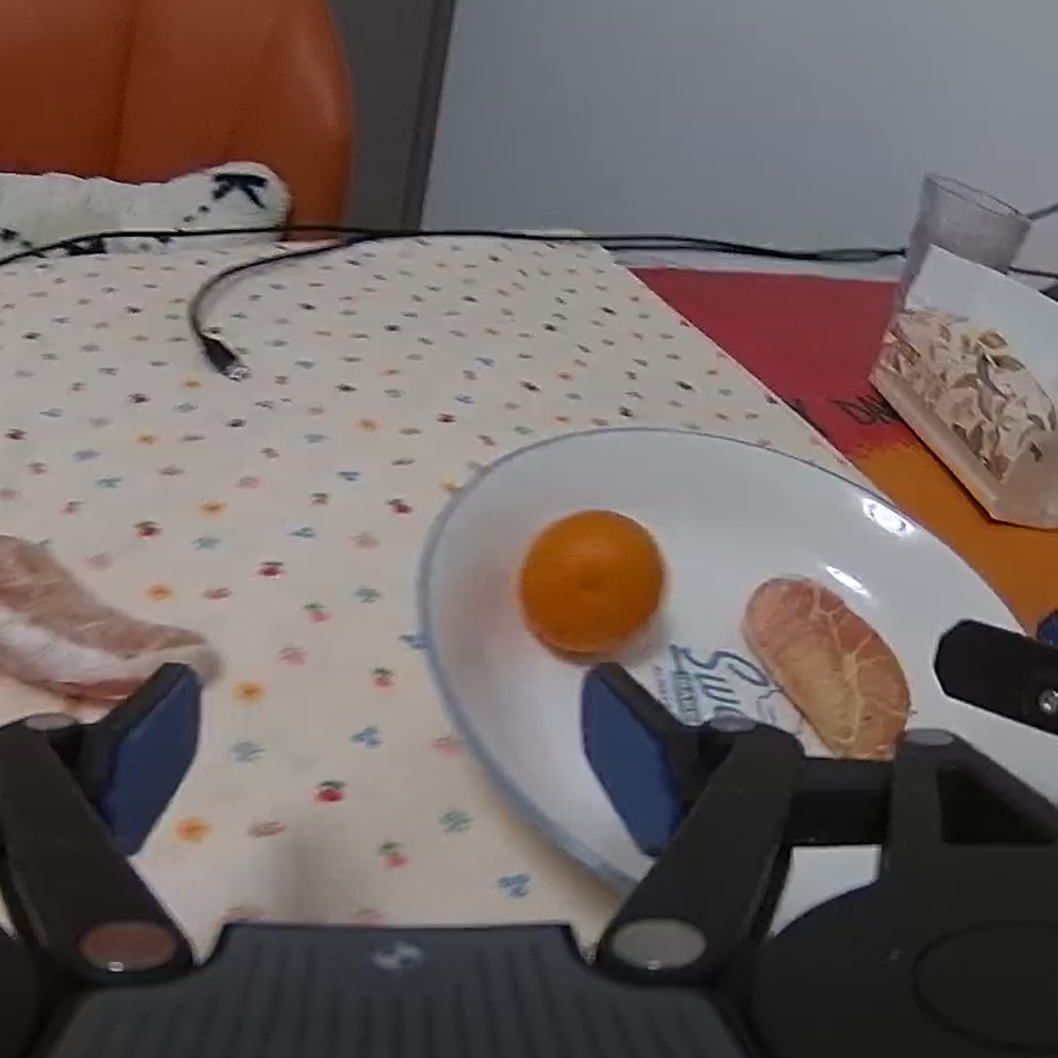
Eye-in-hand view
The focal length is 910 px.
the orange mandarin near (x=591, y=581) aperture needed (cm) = 4
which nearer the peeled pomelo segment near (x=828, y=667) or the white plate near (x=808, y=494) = peeled pomelo segment
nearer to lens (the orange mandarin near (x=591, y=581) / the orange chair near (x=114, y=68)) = orange mandarin
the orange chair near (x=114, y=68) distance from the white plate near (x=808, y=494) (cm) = 75
